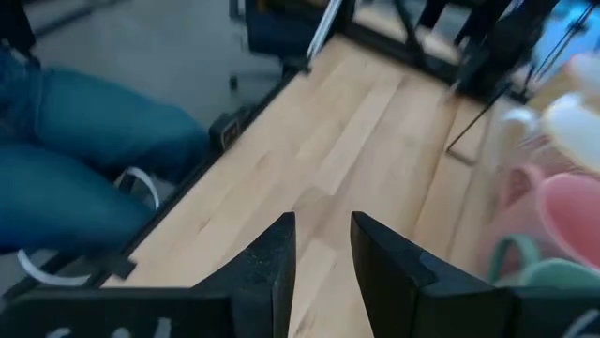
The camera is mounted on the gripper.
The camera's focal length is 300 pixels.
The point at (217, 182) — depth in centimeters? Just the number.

48.3

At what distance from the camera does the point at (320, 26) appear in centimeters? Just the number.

68.7

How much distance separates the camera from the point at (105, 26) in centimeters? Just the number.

174.3

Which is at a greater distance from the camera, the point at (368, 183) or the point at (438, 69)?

point at (438, 69)

